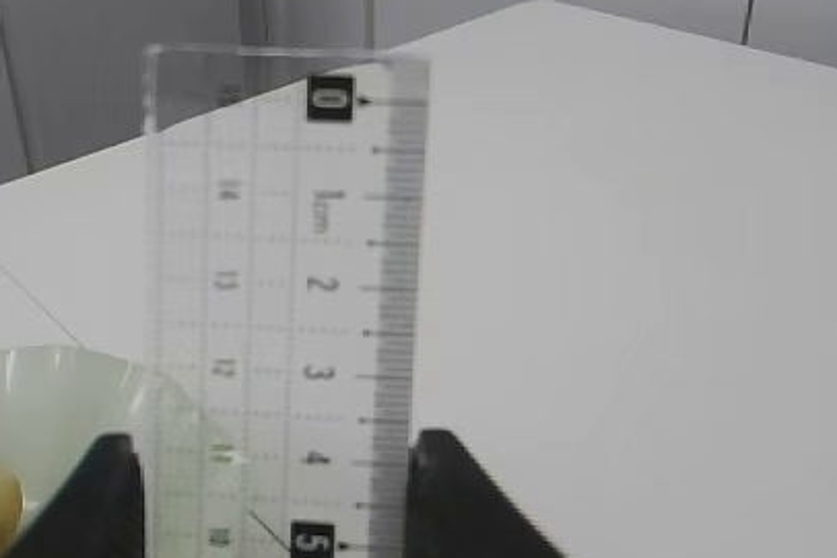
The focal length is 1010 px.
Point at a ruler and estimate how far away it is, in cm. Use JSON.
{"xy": [285, 153], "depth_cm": 11.1}
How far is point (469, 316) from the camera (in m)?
0.532
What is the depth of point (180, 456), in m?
0.117
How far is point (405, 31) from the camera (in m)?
1.199
